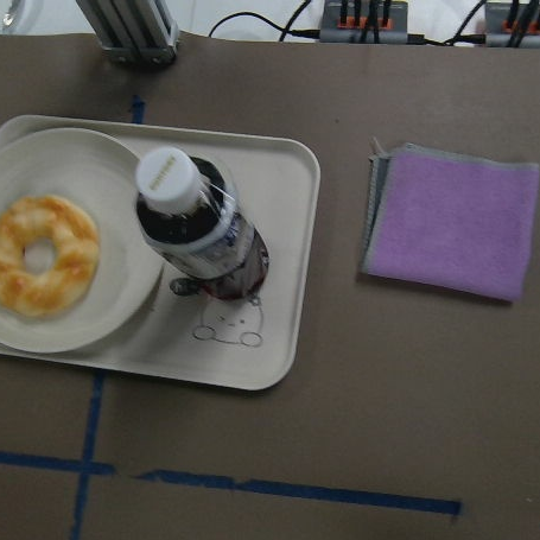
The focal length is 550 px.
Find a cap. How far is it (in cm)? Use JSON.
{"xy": [169, 180], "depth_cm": 30.9}
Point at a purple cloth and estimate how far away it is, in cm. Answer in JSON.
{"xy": [451, 228], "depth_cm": 45.4}
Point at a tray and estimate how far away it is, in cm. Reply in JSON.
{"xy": [199, 338], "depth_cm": 46.8}
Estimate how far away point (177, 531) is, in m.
0.442
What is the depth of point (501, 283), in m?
0.439
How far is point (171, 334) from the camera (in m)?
0.471
